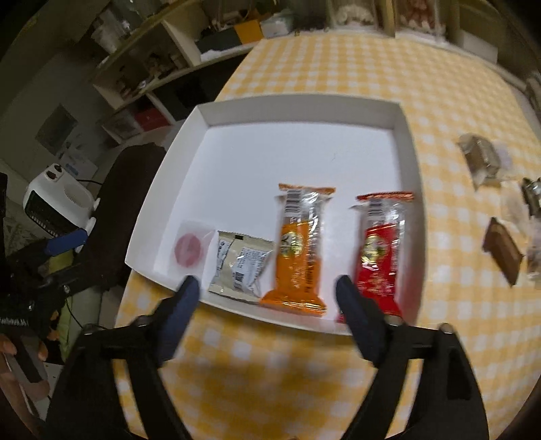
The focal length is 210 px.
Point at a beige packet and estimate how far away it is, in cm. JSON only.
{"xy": [243, 256], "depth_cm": 20.6}
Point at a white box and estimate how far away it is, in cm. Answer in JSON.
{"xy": [220, 173], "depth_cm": 28.7}
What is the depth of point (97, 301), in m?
0.577
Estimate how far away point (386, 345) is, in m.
0.059
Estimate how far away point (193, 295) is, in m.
0.096
